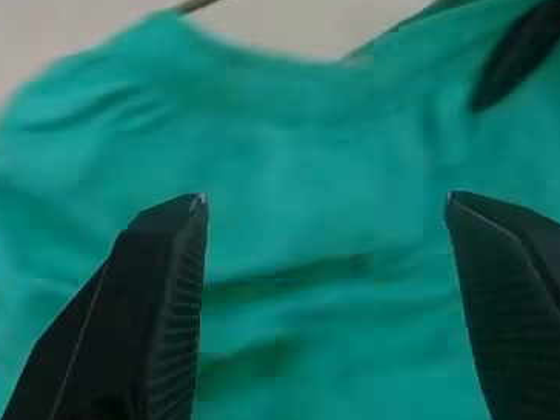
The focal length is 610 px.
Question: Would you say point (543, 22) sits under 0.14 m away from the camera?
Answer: no

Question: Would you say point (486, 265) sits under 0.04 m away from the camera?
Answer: no

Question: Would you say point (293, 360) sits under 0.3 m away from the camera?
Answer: yes

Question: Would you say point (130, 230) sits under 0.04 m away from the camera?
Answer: no

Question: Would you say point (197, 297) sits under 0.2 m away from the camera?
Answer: yes

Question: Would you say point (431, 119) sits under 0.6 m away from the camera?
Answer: yes

